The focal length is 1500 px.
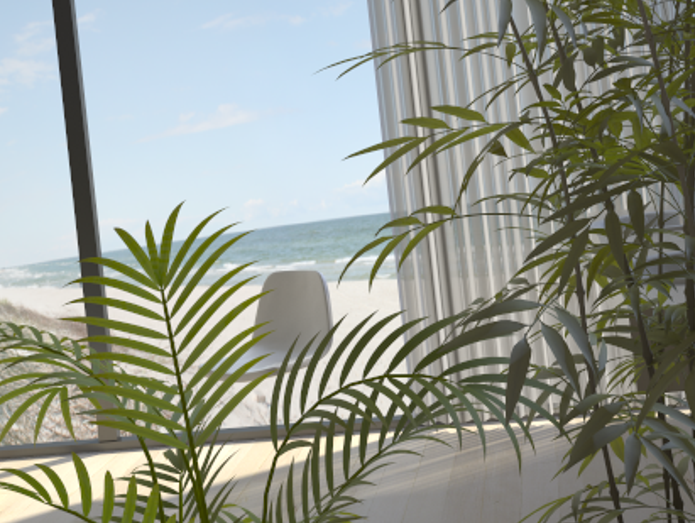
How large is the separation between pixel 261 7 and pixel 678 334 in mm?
14187

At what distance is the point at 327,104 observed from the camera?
52.7ft

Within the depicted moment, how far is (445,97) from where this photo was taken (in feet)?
18.3

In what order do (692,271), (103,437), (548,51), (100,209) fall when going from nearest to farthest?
(692,271)
(548,51)
(103,437)
(100,209)

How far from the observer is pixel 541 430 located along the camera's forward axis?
5586mm

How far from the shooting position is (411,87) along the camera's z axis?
220 inches

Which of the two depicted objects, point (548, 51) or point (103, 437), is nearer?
point (548, 51)

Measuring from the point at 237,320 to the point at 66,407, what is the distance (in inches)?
547

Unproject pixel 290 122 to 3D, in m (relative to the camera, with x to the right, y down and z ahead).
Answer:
(-0.62, -1.50, 16.09)

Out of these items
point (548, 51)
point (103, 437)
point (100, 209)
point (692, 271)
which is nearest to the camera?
point (692, 271)

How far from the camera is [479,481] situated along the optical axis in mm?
4967

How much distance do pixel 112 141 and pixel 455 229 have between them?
10.7 metres

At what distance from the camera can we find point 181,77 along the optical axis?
52.5ft

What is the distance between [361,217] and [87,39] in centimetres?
350

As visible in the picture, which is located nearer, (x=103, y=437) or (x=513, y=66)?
(x=513, y=66)

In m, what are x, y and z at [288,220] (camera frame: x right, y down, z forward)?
(-0.64, -0.44, 16.20)

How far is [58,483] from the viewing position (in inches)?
75.8

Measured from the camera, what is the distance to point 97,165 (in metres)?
15.9

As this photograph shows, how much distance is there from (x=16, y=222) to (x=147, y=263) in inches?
561

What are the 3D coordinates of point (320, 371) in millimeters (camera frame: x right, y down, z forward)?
(-296, 1169, 16362)

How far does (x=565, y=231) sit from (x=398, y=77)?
155 inches

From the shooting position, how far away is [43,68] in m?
15.7
